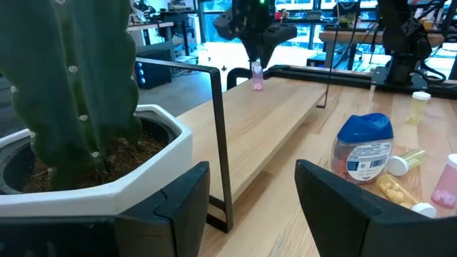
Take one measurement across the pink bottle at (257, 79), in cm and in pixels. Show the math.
True size: about 6.5 cm
Edge pixels: (256, 61), (258, 90)
Apparent size = sqrt((258 - 256)^2 + (90 - 61)^2) = 29 px
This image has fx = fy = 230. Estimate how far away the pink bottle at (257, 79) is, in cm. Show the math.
Distance from the camera = focal length * true size / apparent size = 230 * 6.5 / 29 = 51.6 cm
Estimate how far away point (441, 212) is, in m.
0.269
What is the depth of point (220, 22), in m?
0.417
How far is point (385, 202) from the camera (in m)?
0.064
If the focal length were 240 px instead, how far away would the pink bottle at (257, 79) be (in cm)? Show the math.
Distance from the camera = focal length * true size / apparent size = 240 * 6.5 / 29 = 53.8 cm
